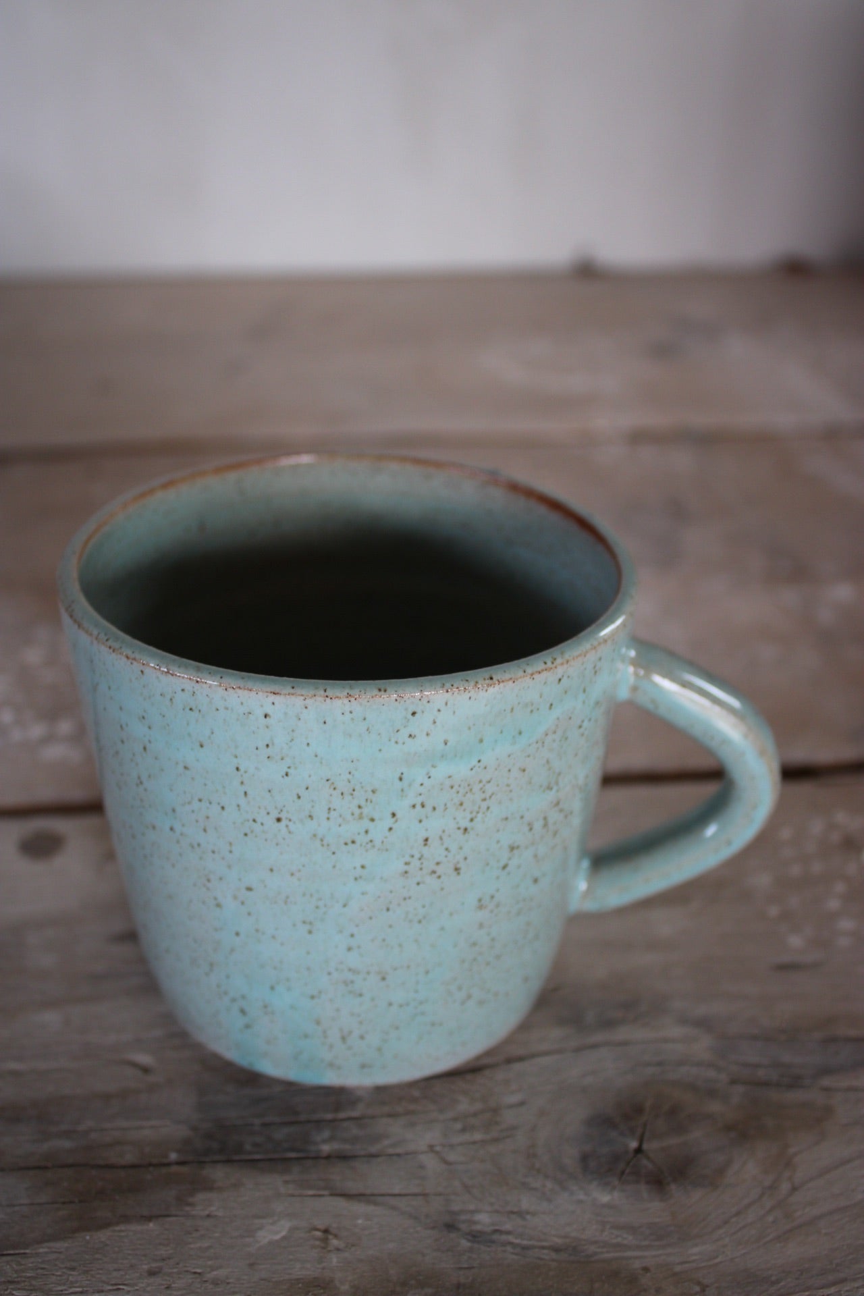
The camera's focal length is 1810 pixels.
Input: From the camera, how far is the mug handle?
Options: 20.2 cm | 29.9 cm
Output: 29.9 cm
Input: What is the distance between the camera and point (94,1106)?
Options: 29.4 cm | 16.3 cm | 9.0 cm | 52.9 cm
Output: 29.4 cm
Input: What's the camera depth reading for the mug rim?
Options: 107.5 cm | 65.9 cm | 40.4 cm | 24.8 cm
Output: 24.8 cm
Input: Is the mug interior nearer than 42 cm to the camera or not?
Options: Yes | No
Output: Yes
